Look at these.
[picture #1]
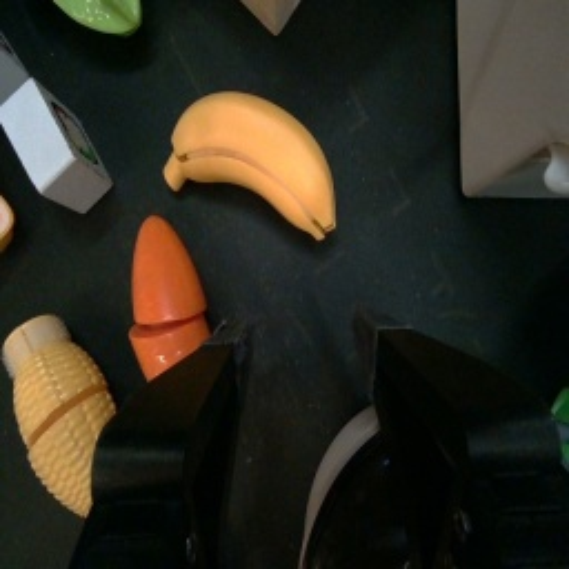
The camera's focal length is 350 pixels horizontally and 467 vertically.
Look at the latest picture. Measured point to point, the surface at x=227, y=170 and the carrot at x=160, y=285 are 2 inches apart.
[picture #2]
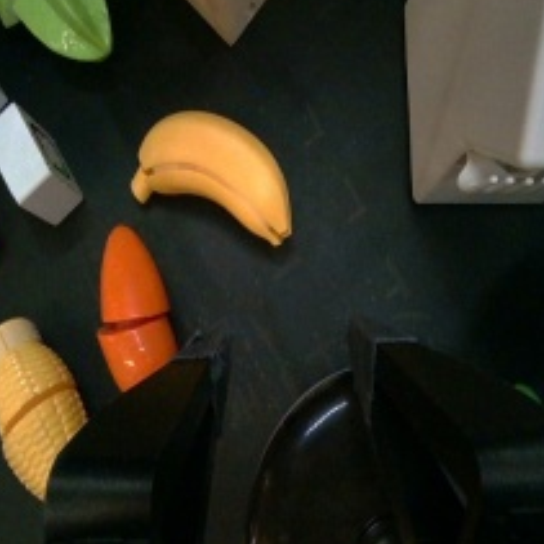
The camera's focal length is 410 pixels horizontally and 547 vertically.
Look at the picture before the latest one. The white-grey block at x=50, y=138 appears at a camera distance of 6 inches.
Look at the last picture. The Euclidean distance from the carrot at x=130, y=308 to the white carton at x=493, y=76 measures 7 inches.
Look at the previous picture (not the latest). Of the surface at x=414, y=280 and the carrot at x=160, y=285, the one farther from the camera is the surface at x=414, y=280.
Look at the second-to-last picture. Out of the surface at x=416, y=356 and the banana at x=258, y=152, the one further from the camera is the banana at x=258, y=152.
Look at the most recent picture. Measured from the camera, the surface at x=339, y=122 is 9 inches away.
